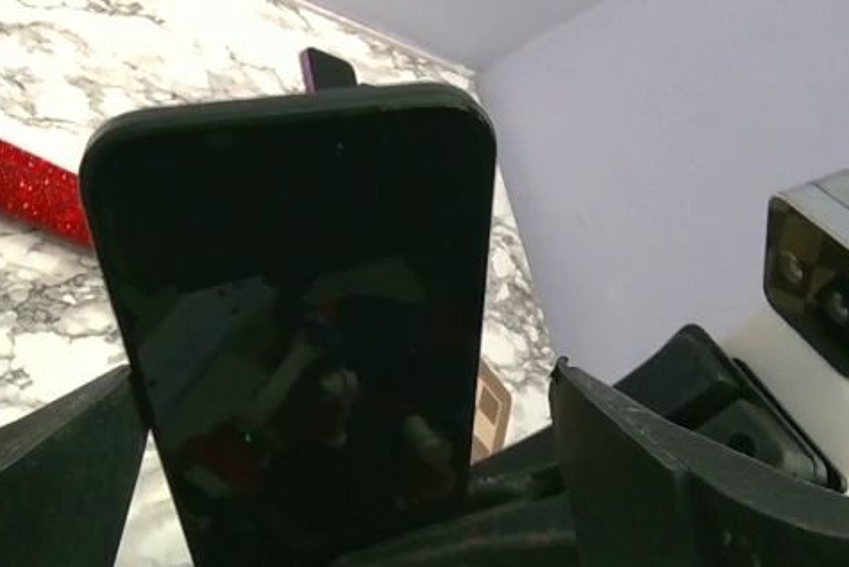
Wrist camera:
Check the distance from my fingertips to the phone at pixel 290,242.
about 0.037 m
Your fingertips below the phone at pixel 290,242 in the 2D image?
yes
